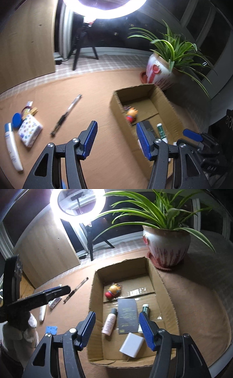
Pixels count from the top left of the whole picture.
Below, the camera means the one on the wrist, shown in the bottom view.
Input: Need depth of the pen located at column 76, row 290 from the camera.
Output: Somewhere near 35.2cm.
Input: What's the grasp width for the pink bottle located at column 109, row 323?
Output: Close to 2.5cm.
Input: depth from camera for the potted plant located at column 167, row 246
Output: About 19.0cm.
